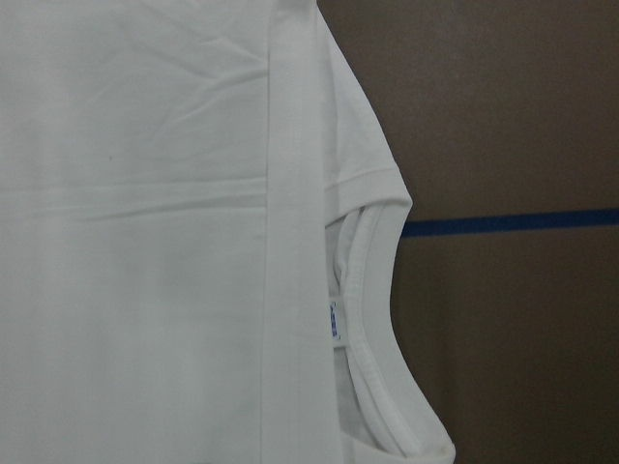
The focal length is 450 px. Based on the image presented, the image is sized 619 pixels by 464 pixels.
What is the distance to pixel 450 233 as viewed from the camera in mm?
282

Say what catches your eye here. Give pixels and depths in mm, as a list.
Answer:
- ribbed collar (372, 319): 271 mm
- small neck label (334, 321): 273 mm

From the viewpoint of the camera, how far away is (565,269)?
27.3cm

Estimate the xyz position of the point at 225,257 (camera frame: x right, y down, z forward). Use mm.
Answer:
(-55, 18, 289)

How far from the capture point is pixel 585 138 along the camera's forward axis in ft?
0.936

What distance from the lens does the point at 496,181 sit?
0.285 metres

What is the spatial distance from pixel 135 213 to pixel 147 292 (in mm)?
54

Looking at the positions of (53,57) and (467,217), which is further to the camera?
(53,57)

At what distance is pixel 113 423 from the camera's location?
0.908ft

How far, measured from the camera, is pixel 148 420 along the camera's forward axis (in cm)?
27.5

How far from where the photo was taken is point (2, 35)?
1.083 ft

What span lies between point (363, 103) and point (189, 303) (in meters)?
0.173

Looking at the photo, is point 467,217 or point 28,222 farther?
point 28,222

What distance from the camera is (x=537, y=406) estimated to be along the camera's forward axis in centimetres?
26.0

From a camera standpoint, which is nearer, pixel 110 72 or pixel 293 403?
pixel 293 403

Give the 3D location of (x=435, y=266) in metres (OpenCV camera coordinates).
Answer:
(0.078, 0.022, 0.279)

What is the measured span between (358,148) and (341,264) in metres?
0.077

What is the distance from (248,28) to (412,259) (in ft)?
0.645
